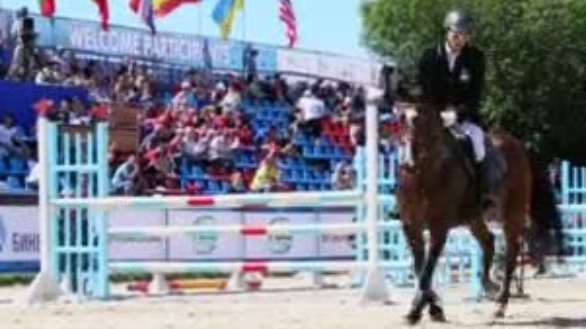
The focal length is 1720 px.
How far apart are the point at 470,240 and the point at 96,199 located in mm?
4718

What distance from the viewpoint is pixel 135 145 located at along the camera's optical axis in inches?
1091

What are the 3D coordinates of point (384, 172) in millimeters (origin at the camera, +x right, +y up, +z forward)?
(1145, -97, 21532)

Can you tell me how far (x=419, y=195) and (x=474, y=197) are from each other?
61 cm

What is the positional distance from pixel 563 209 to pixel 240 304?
5757mm

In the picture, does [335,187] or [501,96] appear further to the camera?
[501,96]

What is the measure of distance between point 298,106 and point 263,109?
2.90 feet

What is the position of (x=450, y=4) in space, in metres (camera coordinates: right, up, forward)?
(5.23, 5.30, 57.04)

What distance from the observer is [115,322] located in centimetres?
1288

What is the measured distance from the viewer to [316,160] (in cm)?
3903

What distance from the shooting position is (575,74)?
54.9 metres

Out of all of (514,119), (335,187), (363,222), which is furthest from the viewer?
(514,119)

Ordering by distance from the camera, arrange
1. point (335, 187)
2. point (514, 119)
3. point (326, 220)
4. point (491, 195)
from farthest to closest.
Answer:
point (514, 119) → point (335, 187) → point (326, 220) → point (491, 195)

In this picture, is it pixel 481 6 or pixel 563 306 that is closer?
pixel 563 306

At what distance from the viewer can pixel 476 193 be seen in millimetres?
12928

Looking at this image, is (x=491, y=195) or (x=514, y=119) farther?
(x=514, y=119)

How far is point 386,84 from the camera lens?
1320 cm

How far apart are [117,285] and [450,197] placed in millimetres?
13130

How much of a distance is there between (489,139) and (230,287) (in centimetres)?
1101

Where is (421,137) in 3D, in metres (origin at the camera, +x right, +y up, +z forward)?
(0.92, 0.20, 12.29)

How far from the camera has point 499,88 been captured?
54503 millimetres

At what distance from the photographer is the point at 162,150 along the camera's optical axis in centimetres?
3042

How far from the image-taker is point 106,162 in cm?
1871
